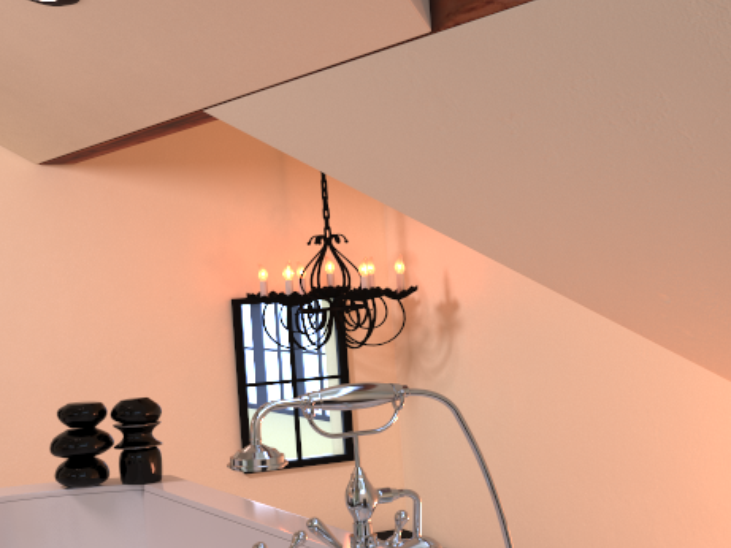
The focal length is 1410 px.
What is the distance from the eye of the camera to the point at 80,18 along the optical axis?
10.2 feet

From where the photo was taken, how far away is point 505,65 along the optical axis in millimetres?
2381

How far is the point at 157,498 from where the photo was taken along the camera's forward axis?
329 centimetres

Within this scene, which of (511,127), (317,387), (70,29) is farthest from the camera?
(317,387)

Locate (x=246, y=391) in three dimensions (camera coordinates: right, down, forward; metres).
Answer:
(-0.43, 0.43, 5.06)

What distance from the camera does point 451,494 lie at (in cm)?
511

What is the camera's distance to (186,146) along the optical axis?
16.4 ft

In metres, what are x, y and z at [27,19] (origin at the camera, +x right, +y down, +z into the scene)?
(-0.80, -0.60, 3.27)

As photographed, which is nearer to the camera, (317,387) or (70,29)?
(70,29)

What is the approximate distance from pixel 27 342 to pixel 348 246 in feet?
4.19

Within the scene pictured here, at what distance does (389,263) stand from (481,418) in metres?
0.78

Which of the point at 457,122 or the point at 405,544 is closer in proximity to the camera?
the point at 405,544

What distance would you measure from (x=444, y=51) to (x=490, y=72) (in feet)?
0.33

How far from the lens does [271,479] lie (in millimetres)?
5141

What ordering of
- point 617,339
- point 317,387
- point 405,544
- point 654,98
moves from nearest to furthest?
1. point 405,544
2. point 654,98
3. point 617,339
4. point 317,387

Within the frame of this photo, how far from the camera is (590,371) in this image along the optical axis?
4343mm

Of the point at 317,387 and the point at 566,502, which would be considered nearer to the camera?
the point at 566,502

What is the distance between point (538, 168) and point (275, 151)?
2714 mm

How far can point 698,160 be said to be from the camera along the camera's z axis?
87.0 inches

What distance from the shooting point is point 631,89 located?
219cm

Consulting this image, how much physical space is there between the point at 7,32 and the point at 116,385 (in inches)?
68.2

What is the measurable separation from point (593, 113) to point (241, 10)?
0.77 metres

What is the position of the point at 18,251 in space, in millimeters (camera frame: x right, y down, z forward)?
(-1177, -77, 4694)
